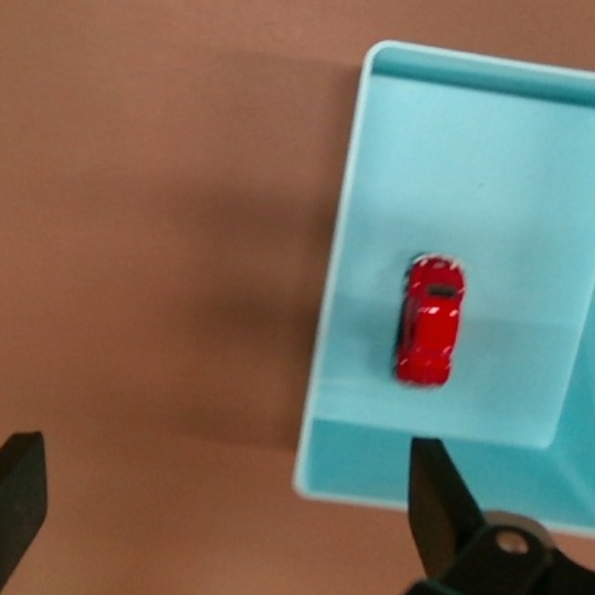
**In this picture, how far from the camera is the car at <435, 280>? Roughly is fine. Reply in plain English.**
Close to 47cm.

**Quick one: lateral offset from the jaws to the car at <435, 280>? Roughly is fine. Reply in plain English.**
Roughly 14cm right.

